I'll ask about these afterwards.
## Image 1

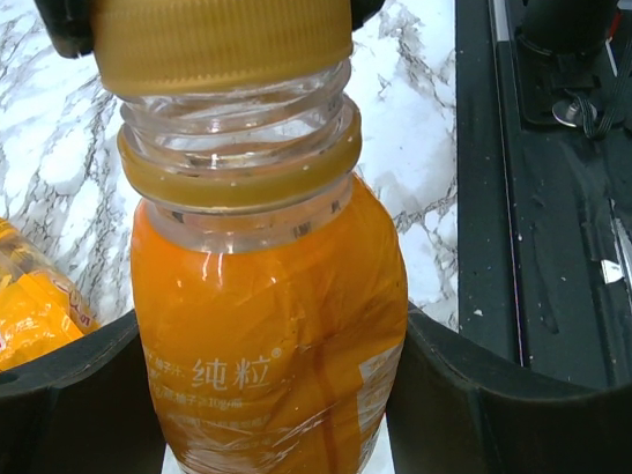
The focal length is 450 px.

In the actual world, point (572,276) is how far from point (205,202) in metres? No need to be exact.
about 0.28m
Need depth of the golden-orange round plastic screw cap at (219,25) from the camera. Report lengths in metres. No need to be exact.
about 0.05m
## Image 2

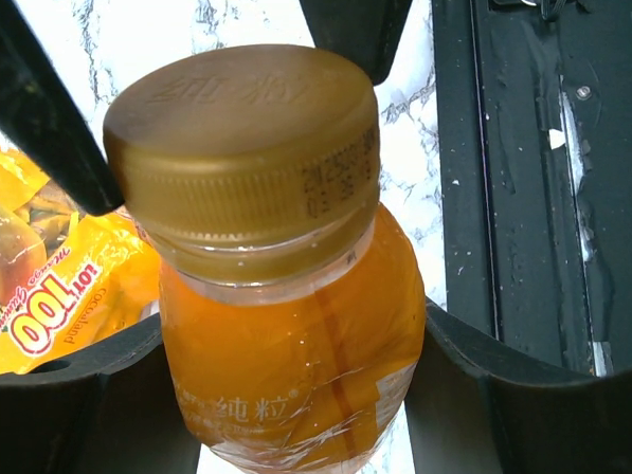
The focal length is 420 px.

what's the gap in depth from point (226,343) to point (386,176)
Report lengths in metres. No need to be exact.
about 0.26m
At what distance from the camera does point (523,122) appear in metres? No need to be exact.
about 0.33m
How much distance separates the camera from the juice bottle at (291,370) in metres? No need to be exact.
about 0.07m
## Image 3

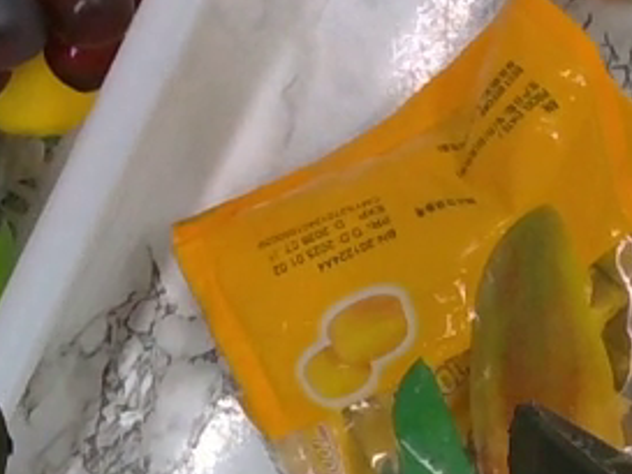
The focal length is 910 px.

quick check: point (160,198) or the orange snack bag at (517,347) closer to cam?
the orange snack bag at (517,347)
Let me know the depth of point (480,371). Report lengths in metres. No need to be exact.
about 0.22m
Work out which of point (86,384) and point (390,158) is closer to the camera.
point (390,158)
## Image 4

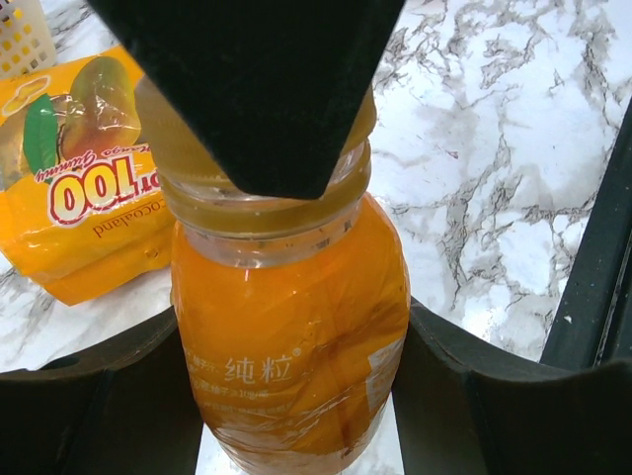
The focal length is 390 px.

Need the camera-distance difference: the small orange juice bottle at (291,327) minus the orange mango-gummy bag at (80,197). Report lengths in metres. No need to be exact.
about -0.14m
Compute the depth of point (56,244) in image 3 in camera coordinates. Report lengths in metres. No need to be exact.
about 0.20m
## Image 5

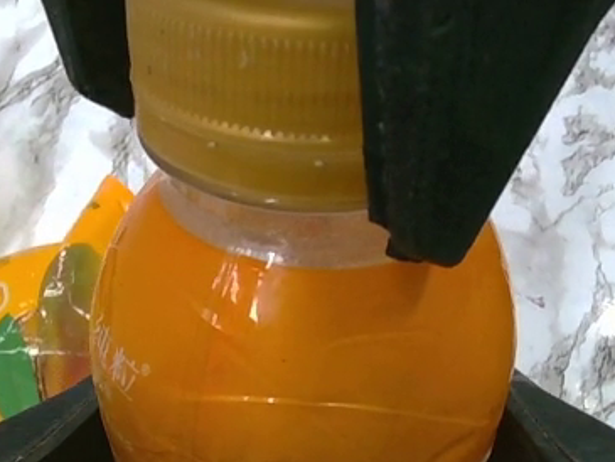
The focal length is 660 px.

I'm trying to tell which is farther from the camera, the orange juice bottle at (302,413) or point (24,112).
point (24,112)
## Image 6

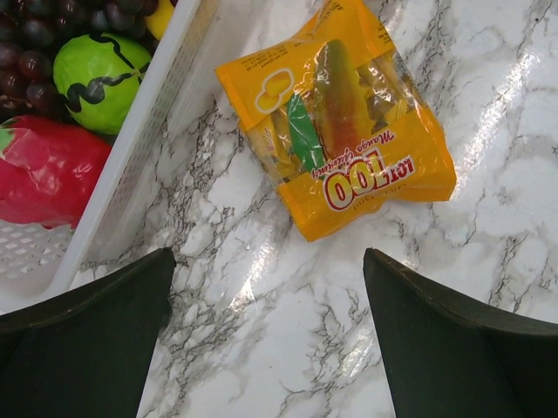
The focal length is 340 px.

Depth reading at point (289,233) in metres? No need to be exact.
about 0.33m
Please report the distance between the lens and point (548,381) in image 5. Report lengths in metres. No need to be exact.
about 0.36m
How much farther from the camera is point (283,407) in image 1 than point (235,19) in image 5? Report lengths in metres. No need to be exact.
0.02m
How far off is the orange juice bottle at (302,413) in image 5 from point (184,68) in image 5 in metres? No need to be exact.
about 0.04m
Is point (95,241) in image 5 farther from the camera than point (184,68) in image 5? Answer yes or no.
yes
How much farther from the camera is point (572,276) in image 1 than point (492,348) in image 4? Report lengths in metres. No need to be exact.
0.20m
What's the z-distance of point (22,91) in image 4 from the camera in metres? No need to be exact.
about 0.24m
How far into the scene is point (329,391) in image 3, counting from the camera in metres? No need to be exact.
about 0.23m
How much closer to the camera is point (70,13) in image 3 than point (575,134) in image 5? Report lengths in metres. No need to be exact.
0.24m
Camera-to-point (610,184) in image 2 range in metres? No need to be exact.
about 0.30m
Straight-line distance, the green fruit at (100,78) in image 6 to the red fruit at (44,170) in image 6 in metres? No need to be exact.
about 0.08m
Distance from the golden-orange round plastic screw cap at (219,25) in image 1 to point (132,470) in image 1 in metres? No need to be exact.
about 0.09m
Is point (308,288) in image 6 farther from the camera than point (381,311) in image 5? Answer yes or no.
yes
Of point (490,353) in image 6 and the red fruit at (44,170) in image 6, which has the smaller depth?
point (490,353) in image 6
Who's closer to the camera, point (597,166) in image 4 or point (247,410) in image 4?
point (247,410) in image 4
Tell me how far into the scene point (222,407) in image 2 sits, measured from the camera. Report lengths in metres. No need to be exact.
about 0.08m
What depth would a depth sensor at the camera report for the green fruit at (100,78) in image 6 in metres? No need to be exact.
about 0.25m
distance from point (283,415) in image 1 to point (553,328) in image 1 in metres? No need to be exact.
about 0.24m
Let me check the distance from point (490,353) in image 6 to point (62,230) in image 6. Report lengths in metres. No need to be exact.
about 0.37m
